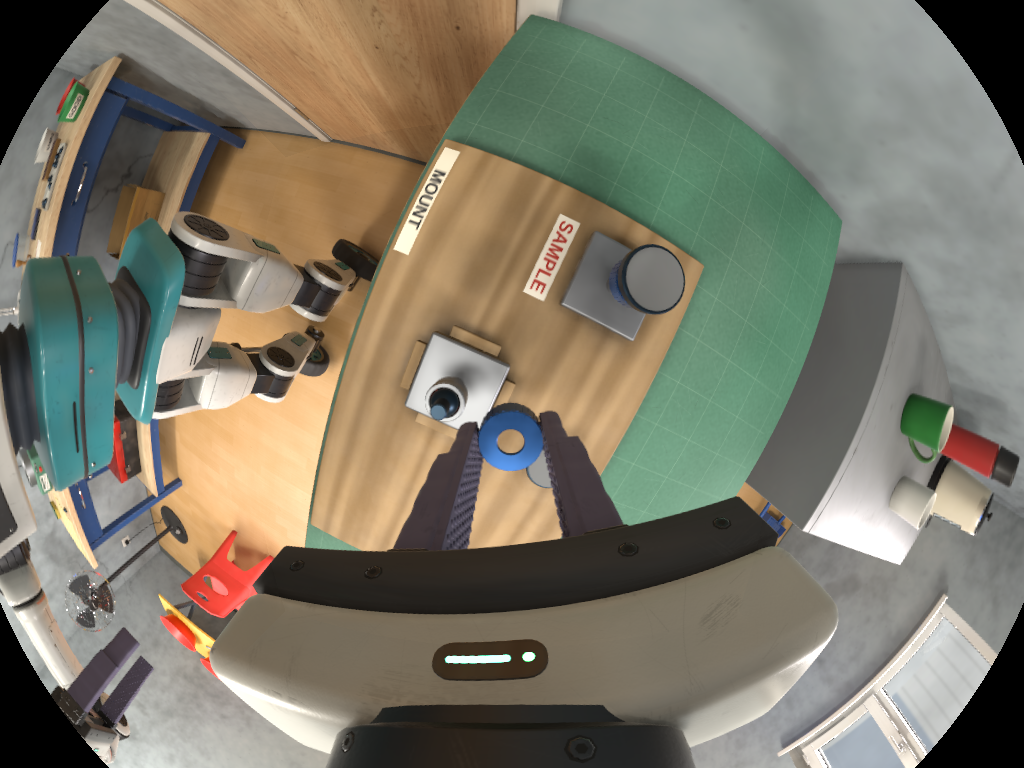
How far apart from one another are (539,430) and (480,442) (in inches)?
1.37

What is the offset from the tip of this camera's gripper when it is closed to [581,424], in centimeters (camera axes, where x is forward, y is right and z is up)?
(11.0, 6.7, -0.7)

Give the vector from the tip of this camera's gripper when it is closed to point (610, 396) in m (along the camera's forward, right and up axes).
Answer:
(0.104, 0.094, 0.019)

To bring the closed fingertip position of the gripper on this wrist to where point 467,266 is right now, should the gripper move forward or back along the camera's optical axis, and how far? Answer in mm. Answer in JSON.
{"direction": "forward", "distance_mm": 76}

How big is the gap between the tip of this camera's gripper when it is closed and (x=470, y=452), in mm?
48

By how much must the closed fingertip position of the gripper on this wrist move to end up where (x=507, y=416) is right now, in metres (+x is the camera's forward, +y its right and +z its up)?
(-0.017, -0.002, 0.013)

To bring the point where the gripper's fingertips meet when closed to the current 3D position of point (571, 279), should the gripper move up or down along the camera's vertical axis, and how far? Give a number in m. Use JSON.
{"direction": "up", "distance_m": 0.121}

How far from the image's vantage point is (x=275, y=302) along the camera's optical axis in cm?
54.3

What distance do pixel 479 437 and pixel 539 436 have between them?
1.36 inches

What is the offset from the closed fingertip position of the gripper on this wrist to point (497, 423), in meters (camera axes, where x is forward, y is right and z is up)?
(-0.016, -0.008, 0.009)

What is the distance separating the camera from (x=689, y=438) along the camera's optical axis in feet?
1.097

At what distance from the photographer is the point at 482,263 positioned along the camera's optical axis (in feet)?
0.923

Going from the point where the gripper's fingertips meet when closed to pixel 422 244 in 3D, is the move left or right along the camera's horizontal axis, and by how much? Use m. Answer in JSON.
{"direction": "left", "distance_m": 0.080}

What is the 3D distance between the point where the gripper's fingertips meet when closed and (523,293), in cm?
13.8

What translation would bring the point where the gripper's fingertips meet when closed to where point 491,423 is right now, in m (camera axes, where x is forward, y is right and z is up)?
(-0.016, -0.011, 0.009)

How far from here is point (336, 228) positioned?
1.048 m

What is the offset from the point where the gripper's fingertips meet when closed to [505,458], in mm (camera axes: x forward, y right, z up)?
(-11, -3, -13)

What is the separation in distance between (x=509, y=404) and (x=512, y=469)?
0.128 feet

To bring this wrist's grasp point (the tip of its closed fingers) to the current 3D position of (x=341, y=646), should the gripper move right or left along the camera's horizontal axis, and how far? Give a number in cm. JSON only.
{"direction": "left", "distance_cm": 3.1}

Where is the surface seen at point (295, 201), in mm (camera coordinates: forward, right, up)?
(1011, -869, 732)
